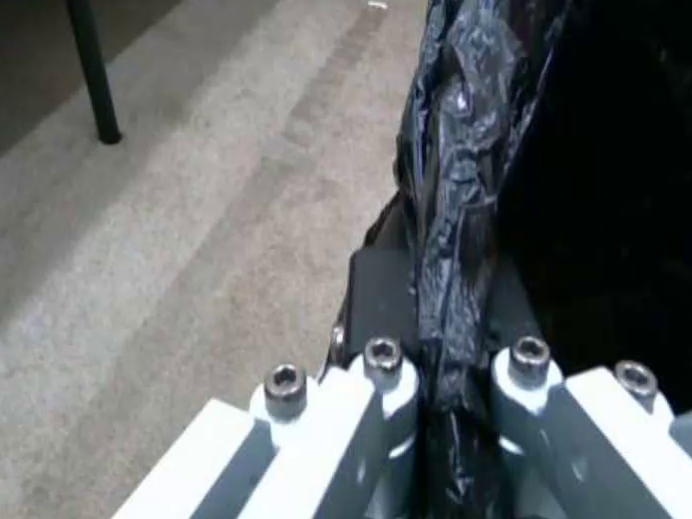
**Question:** Quick one: depth of point 167,347?
**Answer:** It's 19.5 in away.

**Question:** Taking depth into account, what's the distance between point 494,298 and point 139,160?
**Answer:** They're about 25.2 in apart.

**Question:** Figure out whether point 494,298 or point 171,361 is nearer the camera.
**Answer:** I'd say point 494,298.

**Question:** Now determine: point 5,410 or point 139,160, which is farther from the camera?
**Answer:** Point 139,160 is farther.

**Question:** Give me the range from the camera to point 342,462.
**Answer:** The depth is 3.0 in.

**Question:** Quick one: depth of point 332,238?
**Answer:** That's 23.3 in.

